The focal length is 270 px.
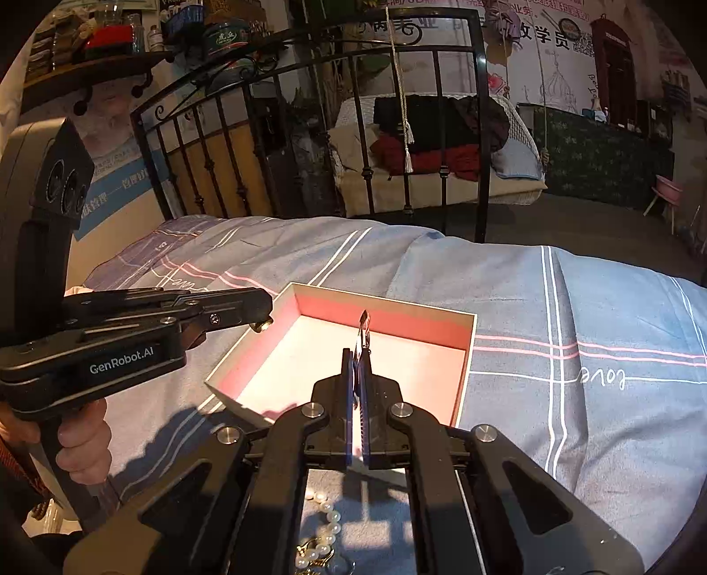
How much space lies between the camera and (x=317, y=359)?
0.271 m

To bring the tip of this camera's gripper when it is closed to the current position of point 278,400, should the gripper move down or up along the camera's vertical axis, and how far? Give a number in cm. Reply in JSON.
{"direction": "down", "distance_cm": 7.1}

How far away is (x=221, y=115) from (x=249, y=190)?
29.9cm

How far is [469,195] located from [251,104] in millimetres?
983

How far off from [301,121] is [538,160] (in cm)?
173.2

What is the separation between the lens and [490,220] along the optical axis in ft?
4.905

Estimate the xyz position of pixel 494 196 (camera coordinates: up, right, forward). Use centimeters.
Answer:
(42.1, 67.2, 110.7)

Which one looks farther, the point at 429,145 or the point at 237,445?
the point at 429,145

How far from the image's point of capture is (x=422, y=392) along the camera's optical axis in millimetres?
224

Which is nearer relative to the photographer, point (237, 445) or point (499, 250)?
point (237, 445)

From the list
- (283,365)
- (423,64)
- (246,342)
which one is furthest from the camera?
(423,64)

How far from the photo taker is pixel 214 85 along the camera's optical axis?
25.57 inches

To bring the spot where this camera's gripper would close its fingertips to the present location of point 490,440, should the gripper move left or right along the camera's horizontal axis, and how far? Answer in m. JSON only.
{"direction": "right", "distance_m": 0.038}

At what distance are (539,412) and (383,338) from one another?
6.92 inches

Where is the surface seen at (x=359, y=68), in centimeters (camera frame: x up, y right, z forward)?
(177.3, 6.3, 170.2)

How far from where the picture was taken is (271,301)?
15.3 cm

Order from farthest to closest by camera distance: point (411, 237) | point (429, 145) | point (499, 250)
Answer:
point (429, 145), point (411, 237), point (499, 250)

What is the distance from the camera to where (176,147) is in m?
0.818

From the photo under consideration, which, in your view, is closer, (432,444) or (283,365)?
(432,444)

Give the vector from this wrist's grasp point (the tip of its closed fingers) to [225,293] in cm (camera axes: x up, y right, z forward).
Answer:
(3.3, -6.8, 0.3)

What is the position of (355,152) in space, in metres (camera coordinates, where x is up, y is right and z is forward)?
(0.721, 0.020, 1.347)

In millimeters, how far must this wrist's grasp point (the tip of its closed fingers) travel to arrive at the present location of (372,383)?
33

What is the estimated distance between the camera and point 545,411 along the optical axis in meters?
0.176

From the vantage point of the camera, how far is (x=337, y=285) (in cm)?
35.8

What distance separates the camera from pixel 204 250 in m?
0.500

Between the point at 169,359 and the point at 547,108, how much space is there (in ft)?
7.942

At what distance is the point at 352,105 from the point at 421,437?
179.5cm
